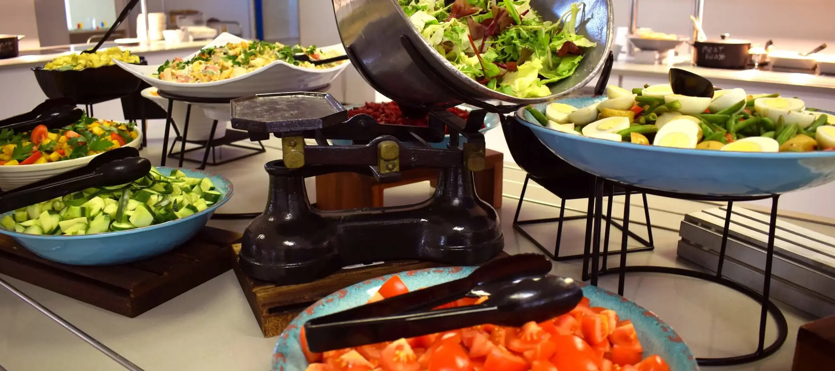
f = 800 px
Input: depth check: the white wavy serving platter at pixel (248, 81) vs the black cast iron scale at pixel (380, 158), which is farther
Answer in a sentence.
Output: Of the white wavy serving platter at pixel (248, 81) and the black cast iron scale at pixel (380, 158), the one farther from the camera is the white wavy serving platter.
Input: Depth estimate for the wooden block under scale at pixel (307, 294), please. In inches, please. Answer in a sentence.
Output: From the lens, the wooden block under scale at pixel (307, 294) is about 34.3 inches away.
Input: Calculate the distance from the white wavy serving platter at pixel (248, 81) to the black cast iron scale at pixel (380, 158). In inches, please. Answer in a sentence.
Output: The 3D distance between the white wavy serving platter at pixel (248, 81) and the black cast iron scale at pixel (380, 158) comes to 16.5 inches.
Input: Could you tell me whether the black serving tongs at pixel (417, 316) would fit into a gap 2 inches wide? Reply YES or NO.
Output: YES
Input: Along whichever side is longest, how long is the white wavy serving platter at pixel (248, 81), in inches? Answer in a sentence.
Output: Tip to tip, the white wavy serving platter at pixel (248, 81) measures about 14.0 inches.
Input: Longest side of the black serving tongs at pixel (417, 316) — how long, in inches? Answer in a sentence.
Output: The span of the black serving tongs at pixel (417, 316) along its longest direction is 9.1 inches.
